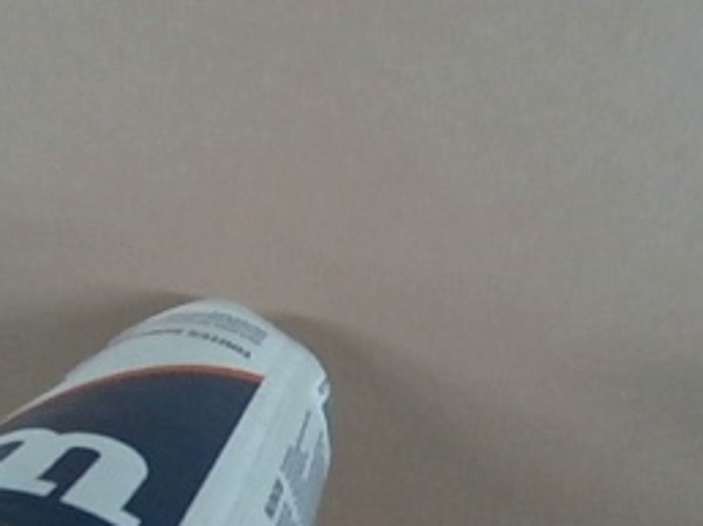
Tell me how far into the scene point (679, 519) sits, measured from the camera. Around 360 millimetres.
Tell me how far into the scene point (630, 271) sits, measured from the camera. Around 351 millimetres.
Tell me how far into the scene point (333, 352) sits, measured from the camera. Around 351 millimetres.
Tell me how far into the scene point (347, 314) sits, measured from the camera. Around 350 millimetres.
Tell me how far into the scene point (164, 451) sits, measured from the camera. Around 172 millimetres.
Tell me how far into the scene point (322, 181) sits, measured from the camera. Around 346 millimetres.
